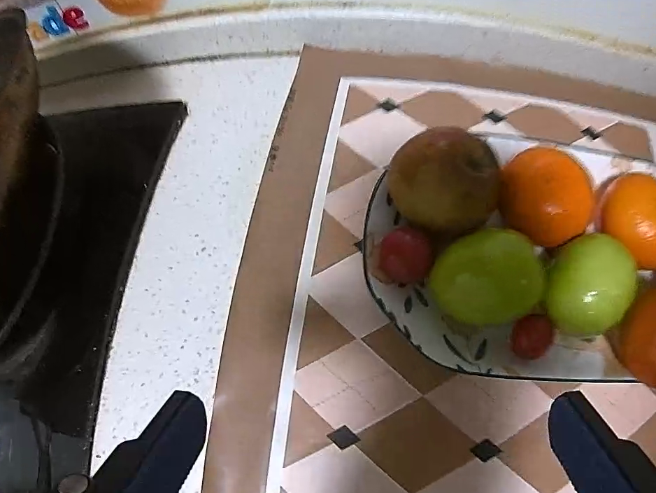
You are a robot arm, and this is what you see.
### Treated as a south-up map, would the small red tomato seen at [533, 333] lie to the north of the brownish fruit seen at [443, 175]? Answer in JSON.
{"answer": "yes"}

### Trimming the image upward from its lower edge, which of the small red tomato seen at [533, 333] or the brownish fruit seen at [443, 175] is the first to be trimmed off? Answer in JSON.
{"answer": "the small red tomato"}

